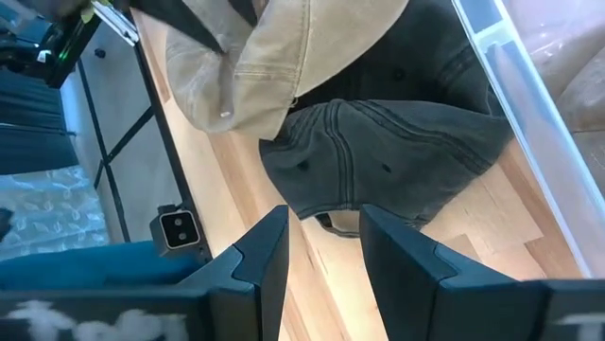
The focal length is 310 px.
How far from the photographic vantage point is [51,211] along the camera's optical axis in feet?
6.466

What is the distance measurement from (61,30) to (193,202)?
1.498 feet

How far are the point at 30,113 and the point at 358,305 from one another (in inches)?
119.15

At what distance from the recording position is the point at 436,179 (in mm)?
216

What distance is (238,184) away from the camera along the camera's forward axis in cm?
36.3

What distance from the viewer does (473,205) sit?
0.760 feet

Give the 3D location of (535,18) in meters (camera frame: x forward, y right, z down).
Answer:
(0.212, 0.163, -0.106)

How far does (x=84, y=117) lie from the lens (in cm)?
245.0

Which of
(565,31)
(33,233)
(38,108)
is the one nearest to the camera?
(565,31)

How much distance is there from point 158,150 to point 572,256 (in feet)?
6.579

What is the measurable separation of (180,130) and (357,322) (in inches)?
12.81

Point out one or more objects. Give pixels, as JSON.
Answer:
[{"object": "tan hat", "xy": [275, 57]}, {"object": "dark grey hat", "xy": [378, 142]}]

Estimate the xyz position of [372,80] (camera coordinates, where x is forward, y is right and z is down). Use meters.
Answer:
(0.265, 0.061, -0.078)

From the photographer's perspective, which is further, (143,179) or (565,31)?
(143,179)

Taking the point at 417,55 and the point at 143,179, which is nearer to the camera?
the point at 417,55

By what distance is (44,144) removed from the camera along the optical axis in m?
2.242

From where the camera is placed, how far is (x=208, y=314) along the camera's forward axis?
0.114 ft

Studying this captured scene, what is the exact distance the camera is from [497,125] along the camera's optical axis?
0.201m
